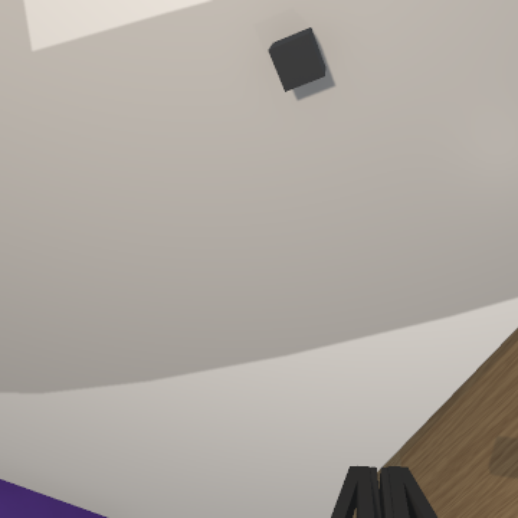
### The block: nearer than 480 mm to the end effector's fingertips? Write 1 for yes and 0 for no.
1

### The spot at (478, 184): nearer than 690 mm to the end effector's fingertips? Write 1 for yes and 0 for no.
1

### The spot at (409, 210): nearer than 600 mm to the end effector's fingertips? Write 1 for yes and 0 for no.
1

